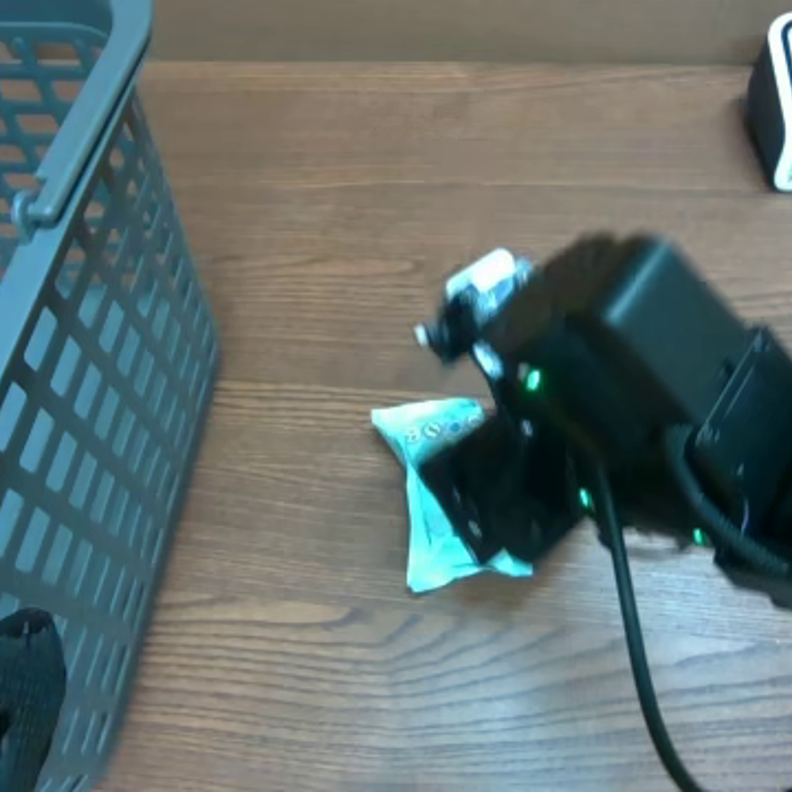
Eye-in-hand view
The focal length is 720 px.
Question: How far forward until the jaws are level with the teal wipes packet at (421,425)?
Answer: The approach depth from the fingertips to the teal wipes packet at (421,425) is about 0.376 meters.

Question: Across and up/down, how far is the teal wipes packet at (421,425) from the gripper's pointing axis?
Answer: To center the teal wipes packet at (421,425) on the tool axis, the gripper moves 0.004 meters left and 0.169 meters down.

